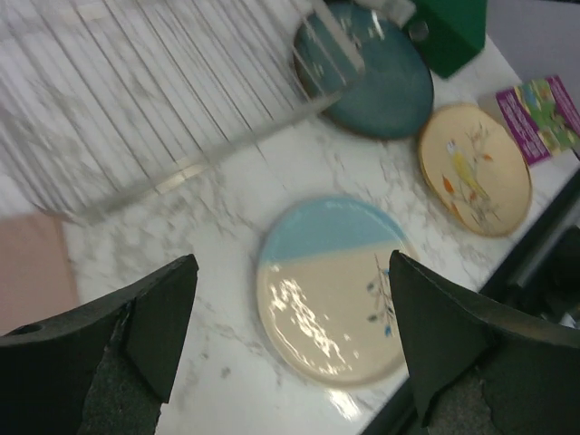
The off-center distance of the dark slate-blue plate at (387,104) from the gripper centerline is 12.9 cm to the right.
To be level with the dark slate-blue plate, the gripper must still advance 34.9 cm.
